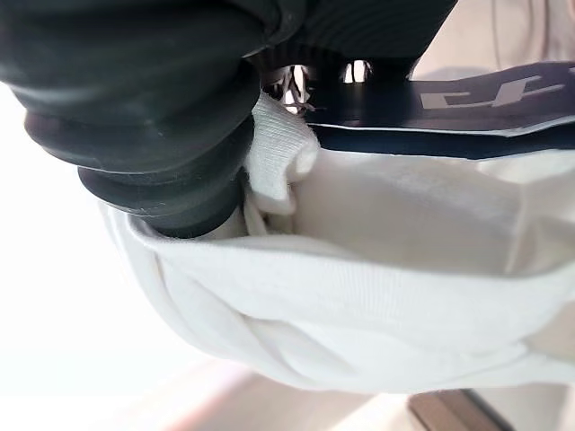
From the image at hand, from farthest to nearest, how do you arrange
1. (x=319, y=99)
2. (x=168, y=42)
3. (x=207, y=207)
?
(x=319, y=99) > (x=207, y=207) > (x=168, y=42)

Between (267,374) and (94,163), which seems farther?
(267,374)

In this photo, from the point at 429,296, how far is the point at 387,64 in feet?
0.237

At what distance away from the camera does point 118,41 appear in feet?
0.127

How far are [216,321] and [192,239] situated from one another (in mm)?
43

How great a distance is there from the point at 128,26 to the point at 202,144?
0.021 meters

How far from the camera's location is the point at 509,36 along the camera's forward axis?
0.644 metres

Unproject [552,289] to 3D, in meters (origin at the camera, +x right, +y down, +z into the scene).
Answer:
(0.070, 0.016, 0.072)

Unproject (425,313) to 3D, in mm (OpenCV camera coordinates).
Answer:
(40, 23, 76)

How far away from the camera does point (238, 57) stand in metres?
0.052

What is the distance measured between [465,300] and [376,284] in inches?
0.96

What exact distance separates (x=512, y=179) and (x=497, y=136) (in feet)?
0.058

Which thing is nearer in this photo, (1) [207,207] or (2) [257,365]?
(1) [207,207]

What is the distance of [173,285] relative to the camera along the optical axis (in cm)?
9.3

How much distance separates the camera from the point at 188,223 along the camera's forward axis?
0.239ft

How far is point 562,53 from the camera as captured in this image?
0.576 m

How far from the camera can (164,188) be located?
62 mm

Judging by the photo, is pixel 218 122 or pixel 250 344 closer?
pixel 218 122

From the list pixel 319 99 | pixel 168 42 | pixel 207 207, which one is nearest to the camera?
pixel 168 42

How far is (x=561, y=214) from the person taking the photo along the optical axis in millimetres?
80

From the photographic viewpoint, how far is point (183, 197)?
0.204ft

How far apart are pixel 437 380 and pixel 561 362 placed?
47mm

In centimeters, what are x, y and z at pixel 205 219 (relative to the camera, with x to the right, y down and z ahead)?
(-1.8, -0.2, 7.2)
